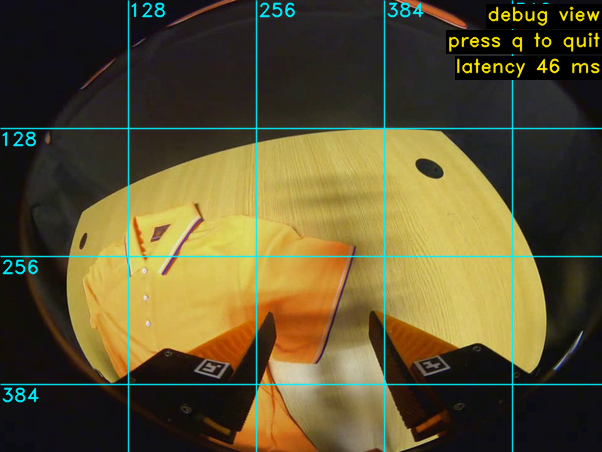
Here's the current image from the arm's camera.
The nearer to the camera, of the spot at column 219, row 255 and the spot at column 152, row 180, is the spot at column 219, row 255.
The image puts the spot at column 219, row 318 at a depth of 18 cm.
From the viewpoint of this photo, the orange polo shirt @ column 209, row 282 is 20 cm away.
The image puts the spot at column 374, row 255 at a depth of 21 cm.
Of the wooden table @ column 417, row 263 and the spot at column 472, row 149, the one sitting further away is the spot at column 472, row 149.
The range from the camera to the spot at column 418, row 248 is 20 cm.
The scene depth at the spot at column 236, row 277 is 21 cm.
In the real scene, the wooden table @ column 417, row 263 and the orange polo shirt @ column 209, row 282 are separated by 23 cm, point to point.
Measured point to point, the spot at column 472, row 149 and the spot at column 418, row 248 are 42 cm apart.
